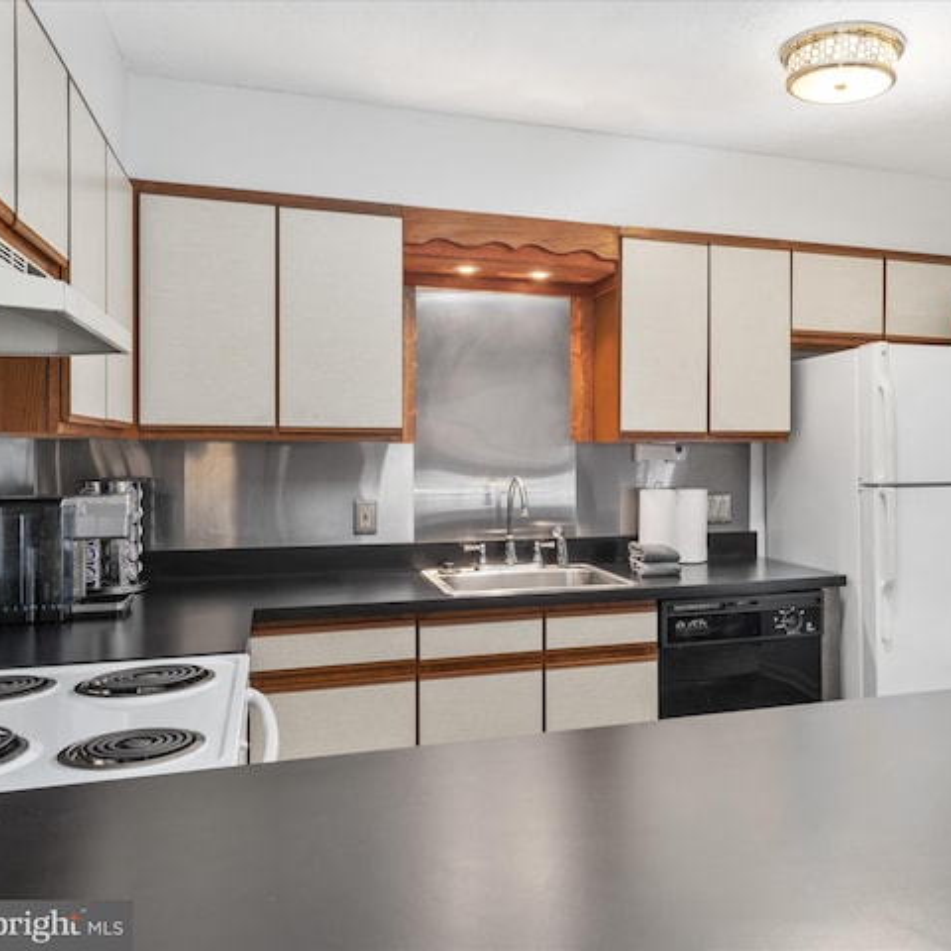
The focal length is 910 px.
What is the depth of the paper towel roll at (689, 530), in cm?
343.9
